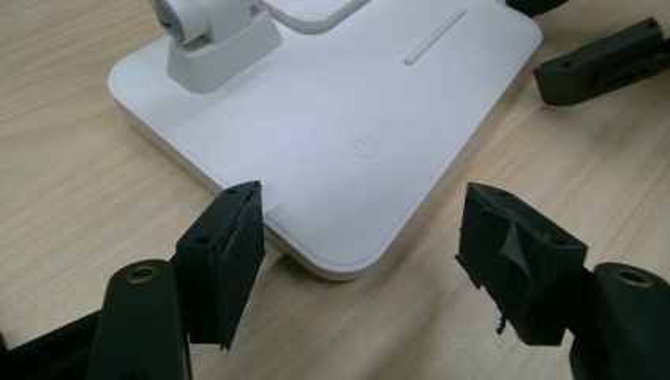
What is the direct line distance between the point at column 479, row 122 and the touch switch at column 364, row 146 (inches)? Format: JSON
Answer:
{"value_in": 1.9}
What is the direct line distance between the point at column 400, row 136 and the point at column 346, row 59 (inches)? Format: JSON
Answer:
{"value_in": 1.7}
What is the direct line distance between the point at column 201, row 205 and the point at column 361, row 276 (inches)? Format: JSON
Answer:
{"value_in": 2.4}
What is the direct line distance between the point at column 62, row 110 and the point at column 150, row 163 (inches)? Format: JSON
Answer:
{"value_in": 1.9}
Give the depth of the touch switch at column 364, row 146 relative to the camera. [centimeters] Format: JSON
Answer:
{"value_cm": 12.3}
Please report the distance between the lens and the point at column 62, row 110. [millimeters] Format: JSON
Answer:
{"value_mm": 137}
